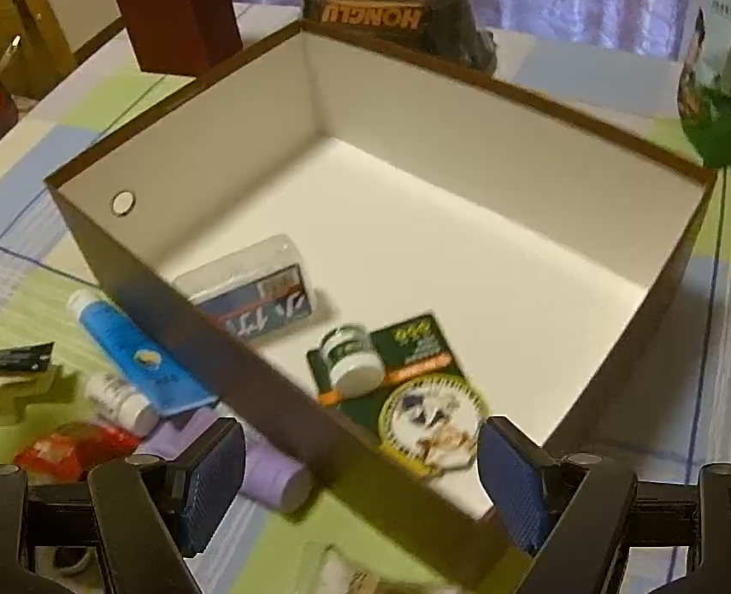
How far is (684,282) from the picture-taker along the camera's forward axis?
1.383ft

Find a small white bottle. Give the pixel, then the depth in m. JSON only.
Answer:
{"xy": [122, 399], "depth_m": 0.376}

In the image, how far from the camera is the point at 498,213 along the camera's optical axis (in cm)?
47.8

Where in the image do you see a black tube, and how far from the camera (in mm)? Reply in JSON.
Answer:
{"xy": [11, 365], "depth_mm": 384}

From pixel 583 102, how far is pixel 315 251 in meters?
0.30

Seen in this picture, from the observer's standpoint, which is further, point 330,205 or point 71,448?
point 330,205

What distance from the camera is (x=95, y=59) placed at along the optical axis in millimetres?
722

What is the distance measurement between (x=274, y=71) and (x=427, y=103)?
5.16 inches

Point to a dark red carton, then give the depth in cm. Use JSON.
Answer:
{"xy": [178, 9], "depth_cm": 58.9}

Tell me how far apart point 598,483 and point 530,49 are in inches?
25.16

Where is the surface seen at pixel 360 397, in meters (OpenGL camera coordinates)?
(-0.003, -0.061, -0.387)

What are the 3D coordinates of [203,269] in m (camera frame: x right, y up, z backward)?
(-0.102, 0.017, -0.396)

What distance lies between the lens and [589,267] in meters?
0.44

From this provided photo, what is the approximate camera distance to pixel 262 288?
394mm

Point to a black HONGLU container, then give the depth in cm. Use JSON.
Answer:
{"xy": [392, 14], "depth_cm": 55.1}

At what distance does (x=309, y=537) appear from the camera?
1.104 ft

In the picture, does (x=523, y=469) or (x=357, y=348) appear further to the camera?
(x=357, y=348)

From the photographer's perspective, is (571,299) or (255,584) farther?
(571,299)

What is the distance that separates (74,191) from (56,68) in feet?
3.27

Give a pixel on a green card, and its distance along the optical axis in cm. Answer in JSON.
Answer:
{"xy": [409, 386], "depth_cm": 39.0}

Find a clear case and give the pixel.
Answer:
[255, 291]

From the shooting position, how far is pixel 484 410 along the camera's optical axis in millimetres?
375

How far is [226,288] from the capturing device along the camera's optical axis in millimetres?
385
